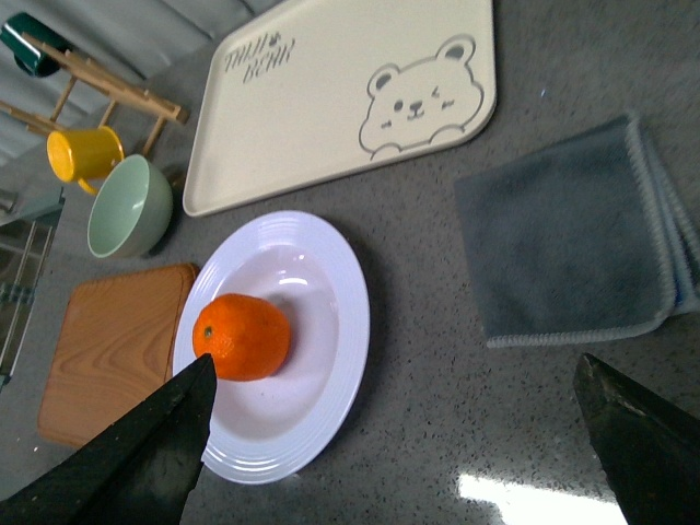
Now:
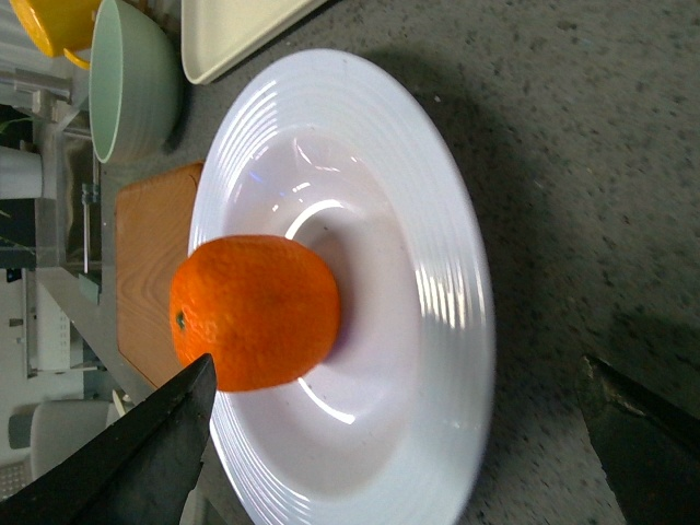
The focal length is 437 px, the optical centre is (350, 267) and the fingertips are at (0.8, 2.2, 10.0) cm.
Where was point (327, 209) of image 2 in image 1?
[285, 289]
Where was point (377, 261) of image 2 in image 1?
[314, 315]
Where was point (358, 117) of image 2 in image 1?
[316, 241]
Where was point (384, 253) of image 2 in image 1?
[319, 308]
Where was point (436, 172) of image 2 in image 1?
[351, 266]
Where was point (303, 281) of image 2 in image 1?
[277, 317]
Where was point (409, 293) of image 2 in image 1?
[332, 326]
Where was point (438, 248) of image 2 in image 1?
[350, 302]
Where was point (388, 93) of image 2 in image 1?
[332, 233]
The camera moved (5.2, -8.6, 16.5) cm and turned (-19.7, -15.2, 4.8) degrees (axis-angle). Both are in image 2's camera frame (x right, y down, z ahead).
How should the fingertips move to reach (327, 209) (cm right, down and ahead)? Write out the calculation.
Same point in image 1: (285, 289)
Lens distortion: small
Without the rotation = (285, 289) rotated by (19.7, 15.2, -4.8) degrees = (398, 135)
Shift in y = 135 - 209 = -74 px
Pixels from centre = 135 - 267 = -132 px
Depth = (focal length * move down - pixels from centre * move ahead) / shift = (437 * (-8.6) - (-132) * 16.5) / (-74) = (-3758.2 - (-2178)) / (-74) = -1580.2 / (-74) = 21.4 cm
Right of the camera = (x - centre x) * depth / focal length = (327 - 350) * 21.4 / 437 = -1.1 cm
Down from the camera = (y - centre y) * depth / focal length = (209 - 267) * 21.4 / 437 = -2.8 cm
From the fingertips = (right, down, depth) - fingertips = (-1.1, -2.8, 21.4) - (0.8, 2.2, 10.0) = (-1.9, -5.0, 11.4) cm
Is that point where the fingertips would close? no
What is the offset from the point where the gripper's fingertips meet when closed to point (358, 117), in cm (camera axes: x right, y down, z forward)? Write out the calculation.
Same point in image 1: (316, 241)
Lens distortion: small
Without the rotation = (316, 241) rotated by (19.7, 15.2, -4.8) degrees = (427, 76)
Shift in x = 427 - 358 = 69 px
Pixels from centre = 427 - 350 = 77 px
Depth = (focal length * move right - pixels from centre * move ahead) / shift = (437 * 5.2 - 77 * 16.5) / 69 = (2272.4 - 1270.5) / 69 = 1001.9 / 69 = 14.5 cm
Right of the camera = (x - centre x) * depth / focal length = (358 - 350) * 14.5 / 437 = 0.3 cm
Down from the camera = (y - centre y) * depth / focal length = (117 - 267) * 14.5 / 437 = -5.0 cm
From the fingertips = (right, down, depth) - fingertips = (0.3, -5.0, 14.5) - (0.8, 2.2, 10.0) = (-0.5, -7.2, 4.5) cm
Is that point where the fingertips would close? no
